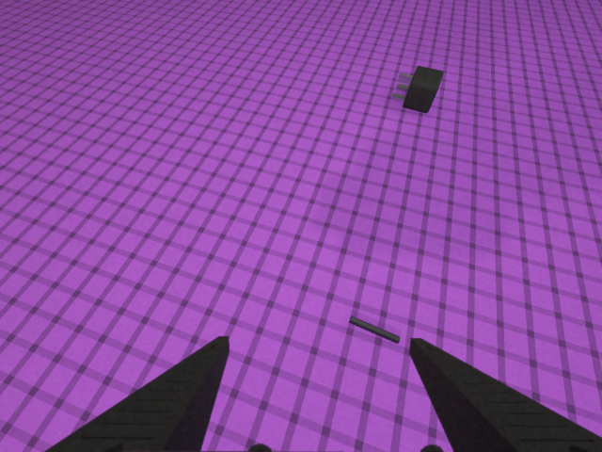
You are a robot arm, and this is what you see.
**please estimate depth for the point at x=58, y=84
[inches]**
14.2

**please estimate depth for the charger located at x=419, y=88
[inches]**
12.3

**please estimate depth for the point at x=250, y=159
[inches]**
11.5

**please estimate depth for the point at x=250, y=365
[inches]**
7.5

